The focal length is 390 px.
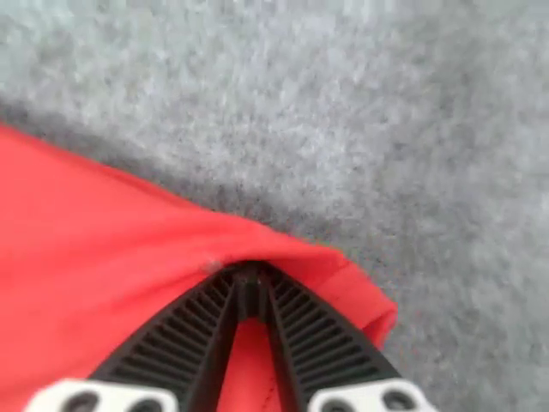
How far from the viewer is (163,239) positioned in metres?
0.119

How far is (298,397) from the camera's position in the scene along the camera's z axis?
77mm

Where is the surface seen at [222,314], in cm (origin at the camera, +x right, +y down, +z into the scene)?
(-1.6, 2.9, 10.4)

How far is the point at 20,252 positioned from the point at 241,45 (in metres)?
0.097

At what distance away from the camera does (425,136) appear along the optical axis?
14.2 cm

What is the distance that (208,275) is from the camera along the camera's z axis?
0.123 metres

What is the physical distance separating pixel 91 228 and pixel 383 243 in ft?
0.317

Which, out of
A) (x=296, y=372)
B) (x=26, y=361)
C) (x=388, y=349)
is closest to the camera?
(x=296, y=372)

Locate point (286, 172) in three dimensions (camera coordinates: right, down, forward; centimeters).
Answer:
(0.1, -1.2, 13.6)

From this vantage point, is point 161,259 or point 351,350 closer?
point 351,350

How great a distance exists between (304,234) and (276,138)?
0.116 ft

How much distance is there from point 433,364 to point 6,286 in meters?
0.143

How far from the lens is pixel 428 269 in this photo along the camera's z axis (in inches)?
5.53

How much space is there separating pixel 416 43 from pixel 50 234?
13.9cm

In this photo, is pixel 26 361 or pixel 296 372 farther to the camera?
pixel 26 361

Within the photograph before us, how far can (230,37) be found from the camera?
0.135 meters

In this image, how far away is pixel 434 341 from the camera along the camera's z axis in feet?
0.459

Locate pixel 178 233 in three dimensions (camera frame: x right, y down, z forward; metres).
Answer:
(-0.032, 0.008, 0.119)

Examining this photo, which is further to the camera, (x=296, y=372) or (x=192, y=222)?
(x=192, y=222)

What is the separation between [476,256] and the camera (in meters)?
0.142

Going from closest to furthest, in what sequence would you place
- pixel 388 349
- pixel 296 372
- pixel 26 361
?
pixel 296 372 < pixel 26 361 < pixel 388 349

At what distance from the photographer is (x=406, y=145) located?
14.1 cm

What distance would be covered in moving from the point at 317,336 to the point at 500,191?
95 mm
